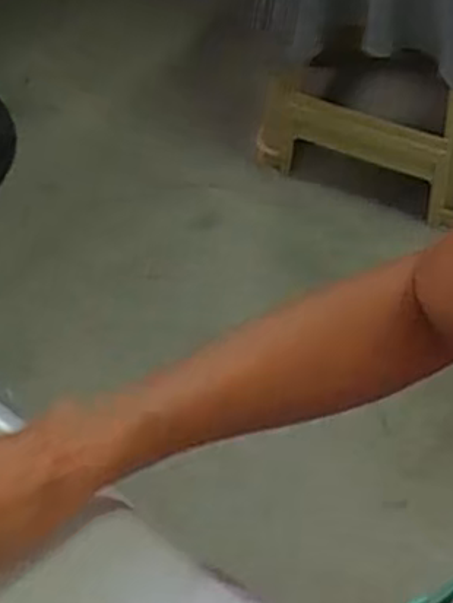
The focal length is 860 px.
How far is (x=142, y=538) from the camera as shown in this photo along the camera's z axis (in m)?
0.426

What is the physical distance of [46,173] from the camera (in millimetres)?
1559

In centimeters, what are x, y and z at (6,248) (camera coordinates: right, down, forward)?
(-38.0, -9.3, 152.8)

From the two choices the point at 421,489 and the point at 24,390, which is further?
the point at 24,390

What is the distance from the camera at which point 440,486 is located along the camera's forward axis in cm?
131.3

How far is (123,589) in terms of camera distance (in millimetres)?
405

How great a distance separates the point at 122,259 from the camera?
1594 millimetres

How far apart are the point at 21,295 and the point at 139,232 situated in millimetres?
238

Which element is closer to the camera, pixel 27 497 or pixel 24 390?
pixel 27 497

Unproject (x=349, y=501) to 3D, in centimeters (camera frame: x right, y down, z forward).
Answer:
(18.5, 29.9, 128.9)

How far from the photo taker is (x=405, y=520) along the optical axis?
1.293 meters

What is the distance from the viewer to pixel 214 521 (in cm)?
124.1

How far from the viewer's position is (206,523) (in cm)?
124.0

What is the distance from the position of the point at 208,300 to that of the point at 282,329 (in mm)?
1191

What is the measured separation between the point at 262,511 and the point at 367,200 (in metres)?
0.700

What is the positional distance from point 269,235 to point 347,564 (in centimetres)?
64.8

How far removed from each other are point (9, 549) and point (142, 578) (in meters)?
0.065

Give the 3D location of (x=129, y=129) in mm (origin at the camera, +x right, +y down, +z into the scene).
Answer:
(-185, -331, 1655)

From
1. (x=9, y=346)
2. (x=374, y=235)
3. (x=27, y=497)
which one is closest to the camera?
(x=27, y=497)

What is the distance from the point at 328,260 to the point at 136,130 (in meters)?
0.448

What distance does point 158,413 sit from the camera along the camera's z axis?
396mm

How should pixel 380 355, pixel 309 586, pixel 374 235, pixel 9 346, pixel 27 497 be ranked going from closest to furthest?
pixel 27 497
pixel 380 355
pixel 309 586
pixel 9 346
pixel 374 235

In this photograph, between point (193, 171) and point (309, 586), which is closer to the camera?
point (309, 586)
